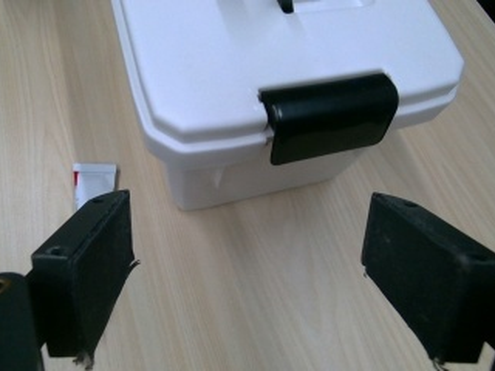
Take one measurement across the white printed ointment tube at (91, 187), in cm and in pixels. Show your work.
Physical span ~ 3.0 cm
Endpoints: (75, 187), (113, 187)
Span in the image = 113 - 75 = 38 px
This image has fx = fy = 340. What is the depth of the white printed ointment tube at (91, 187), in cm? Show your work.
Distance from the camera = focal length * physical span / span in the image = 340 * 3.0 / 38 = 26.8 cm
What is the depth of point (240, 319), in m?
0.257
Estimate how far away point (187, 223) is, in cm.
28.0
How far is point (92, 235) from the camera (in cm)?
7.4
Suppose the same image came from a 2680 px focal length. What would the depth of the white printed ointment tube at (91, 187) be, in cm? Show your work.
Distance from the camera = focal length * physical span / span in the image = 2680 * 3.0 / 38 = 211.6 cm
